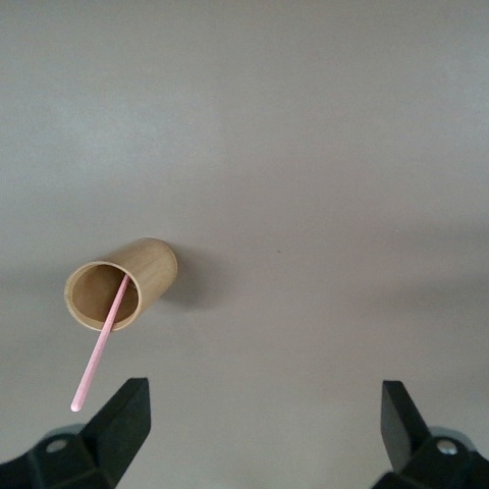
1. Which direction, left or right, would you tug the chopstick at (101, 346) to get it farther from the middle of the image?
left
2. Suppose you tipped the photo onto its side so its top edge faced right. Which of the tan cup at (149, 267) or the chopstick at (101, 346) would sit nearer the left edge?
the chopstick
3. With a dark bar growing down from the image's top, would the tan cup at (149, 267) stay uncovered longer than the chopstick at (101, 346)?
no
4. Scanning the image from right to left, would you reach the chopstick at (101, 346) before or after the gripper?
after
